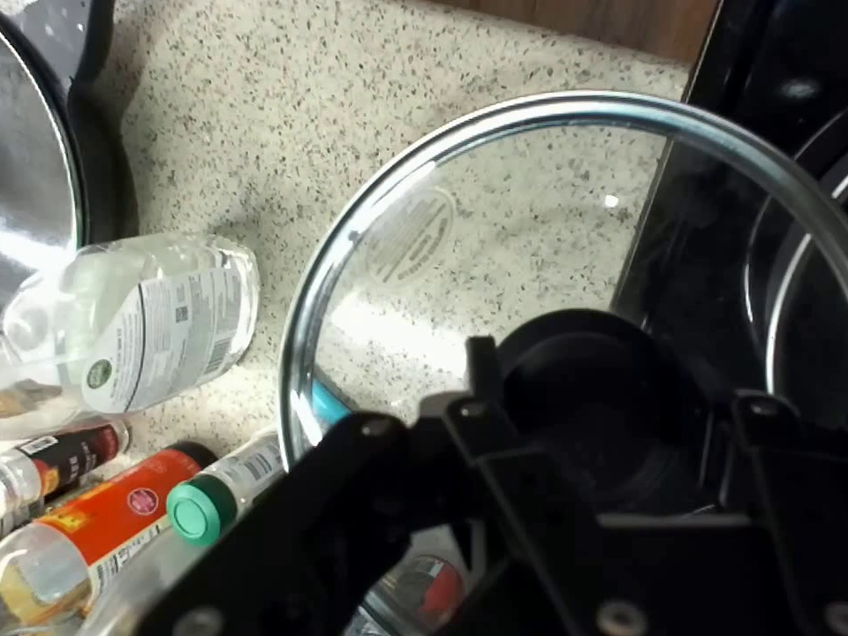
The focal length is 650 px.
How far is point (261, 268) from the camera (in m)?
0.47
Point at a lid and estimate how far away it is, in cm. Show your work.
Position in the image: (200, 500)
Opposite edges: (172, 525), (232, 494)
Span in pixels = √((232 − 172)² + (525 − 494)²) = 68 px
Real span ≈ 4.2 cm
Distance = focal length × real span / span in pixels = 650 × 4.2 / 68 = 40.1 cm
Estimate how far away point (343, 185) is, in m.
0.43
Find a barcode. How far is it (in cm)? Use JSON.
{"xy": [224, 343], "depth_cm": 45.8}
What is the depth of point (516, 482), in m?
0.10
